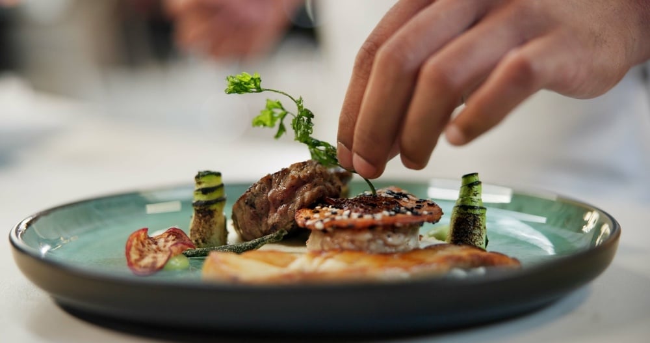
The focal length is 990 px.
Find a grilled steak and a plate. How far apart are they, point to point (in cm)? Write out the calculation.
Grilled steak: at (284, 197), depth ≈ 52.9 cm
Plate: at (369, 306), depth ≈ 35.9 cm
Offset across the image ≈ 5.2 cm
Depth offset = 52.9 − 35.9 = 17.0 cm
Distance = √(offset across the image² + depth offset²) = √(5.2² + 17.0²) = 17.8 cm
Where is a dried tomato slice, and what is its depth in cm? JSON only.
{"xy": [155, 249], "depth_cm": 48.5}
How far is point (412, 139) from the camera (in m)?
0.45
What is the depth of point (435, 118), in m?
0.44
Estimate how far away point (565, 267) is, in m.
0.39
